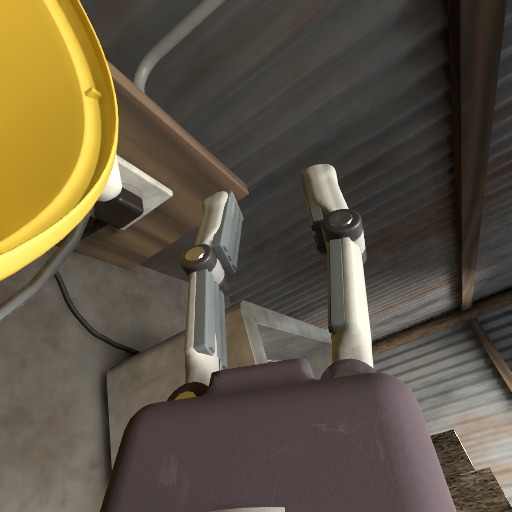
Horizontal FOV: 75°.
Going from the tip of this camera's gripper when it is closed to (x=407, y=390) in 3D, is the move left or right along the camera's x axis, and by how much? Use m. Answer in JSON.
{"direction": "right", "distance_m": 0.019}

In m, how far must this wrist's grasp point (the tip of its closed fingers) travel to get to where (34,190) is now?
0.096

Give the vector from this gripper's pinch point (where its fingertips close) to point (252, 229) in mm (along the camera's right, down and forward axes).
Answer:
(-15, -57, 777)

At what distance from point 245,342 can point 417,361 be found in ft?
9.686

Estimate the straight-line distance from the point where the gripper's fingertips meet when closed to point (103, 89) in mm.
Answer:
106

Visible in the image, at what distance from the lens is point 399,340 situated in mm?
2800

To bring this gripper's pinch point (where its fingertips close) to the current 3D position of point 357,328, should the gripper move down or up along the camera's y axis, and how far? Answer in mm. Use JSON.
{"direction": "down", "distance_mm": 31}

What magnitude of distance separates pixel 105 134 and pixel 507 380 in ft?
10.233

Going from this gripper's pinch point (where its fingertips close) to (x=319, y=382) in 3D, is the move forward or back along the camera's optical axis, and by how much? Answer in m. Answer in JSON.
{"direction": "back", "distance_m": 0.070}

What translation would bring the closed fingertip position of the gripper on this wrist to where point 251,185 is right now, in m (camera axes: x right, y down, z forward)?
(-0.016, -0.144, 0.626)

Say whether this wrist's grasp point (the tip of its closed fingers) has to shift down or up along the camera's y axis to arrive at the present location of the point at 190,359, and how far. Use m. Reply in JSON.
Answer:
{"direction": "down", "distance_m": 0.041}

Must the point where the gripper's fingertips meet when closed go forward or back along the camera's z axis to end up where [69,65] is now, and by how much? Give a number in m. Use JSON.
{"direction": "forward", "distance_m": 0.034}

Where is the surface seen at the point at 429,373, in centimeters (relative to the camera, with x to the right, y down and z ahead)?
(141.5, 95.9, 272.8)

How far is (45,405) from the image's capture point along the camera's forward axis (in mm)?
316

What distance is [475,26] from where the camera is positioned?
0.522m

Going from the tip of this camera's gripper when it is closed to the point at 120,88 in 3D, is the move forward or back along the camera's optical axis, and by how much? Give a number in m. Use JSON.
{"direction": "forward", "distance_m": 0.141}

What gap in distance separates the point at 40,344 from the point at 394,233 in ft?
3.736

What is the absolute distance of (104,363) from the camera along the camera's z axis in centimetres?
39.1

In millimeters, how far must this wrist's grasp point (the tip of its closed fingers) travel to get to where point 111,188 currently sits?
78

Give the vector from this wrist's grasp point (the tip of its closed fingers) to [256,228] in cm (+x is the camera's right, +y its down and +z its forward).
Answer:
(-0.4, -6.2, 80.5)
